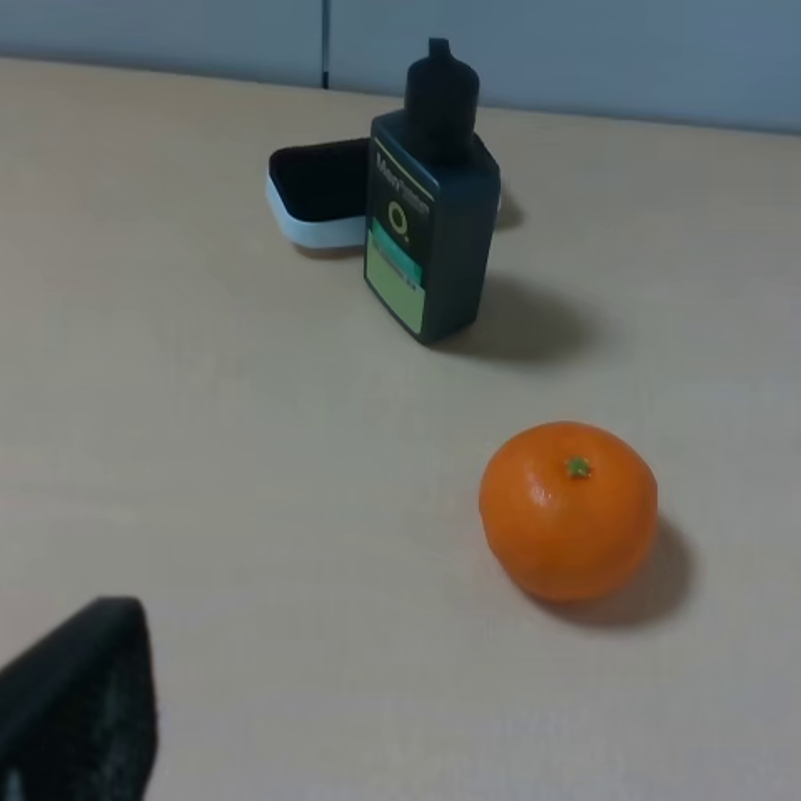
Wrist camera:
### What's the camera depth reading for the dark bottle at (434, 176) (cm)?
45.2

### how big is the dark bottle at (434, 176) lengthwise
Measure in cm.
14.7

